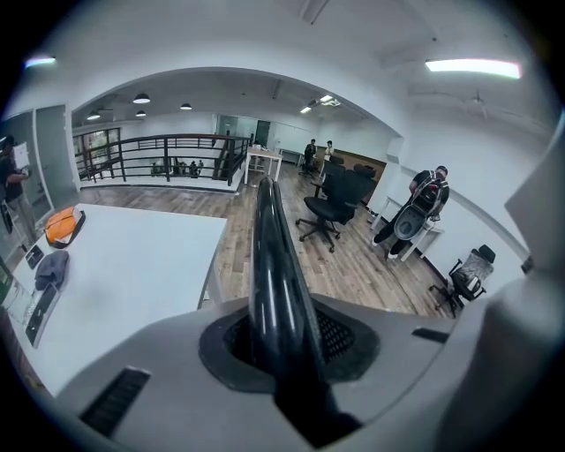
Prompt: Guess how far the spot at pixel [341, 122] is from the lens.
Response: 4.540m

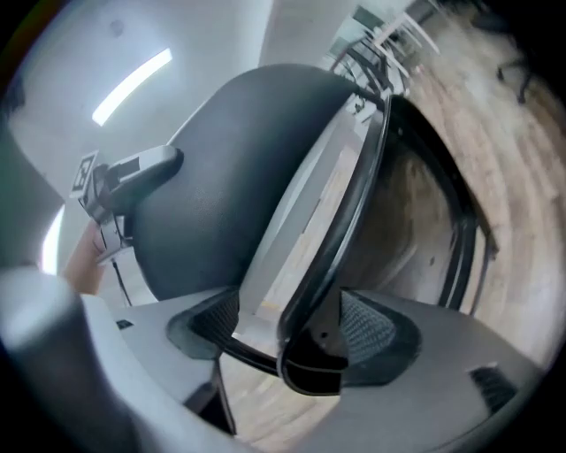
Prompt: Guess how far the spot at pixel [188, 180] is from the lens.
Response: 0.142m

